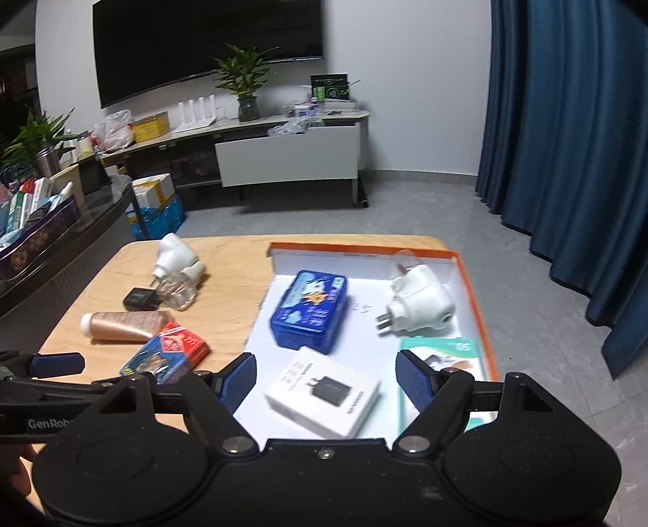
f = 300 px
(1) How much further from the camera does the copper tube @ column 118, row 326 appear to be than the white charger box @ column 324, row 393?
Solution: Relative to the white charger box @ column 324, row 393, the copper tube @ column 118, row 326 is further back by 0.069 metres.
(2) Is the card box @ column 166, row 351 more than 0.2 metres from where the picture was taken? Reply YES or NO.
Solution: YES
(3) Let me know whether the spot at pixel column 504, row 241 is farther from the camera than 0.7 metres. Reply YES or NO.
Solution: YES
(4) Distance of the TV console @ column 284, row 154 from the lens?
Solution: The image puts the TV console @ column 284, row 154 at a depth of 1.175 metres.
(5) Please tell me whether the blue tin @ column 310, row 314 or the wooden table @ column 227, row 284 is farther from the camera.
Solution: Looking at the blue tin @ column 310, row 314 and the wooden table @ column 227, row 284, the one further back is the wooden table.
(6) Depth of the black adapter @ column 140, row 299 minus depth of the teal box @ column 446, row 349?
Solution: The black adapter @ column 140, row 299 is farther from the camera than the teal box @ column 446, row 349 by 0.090 metres.
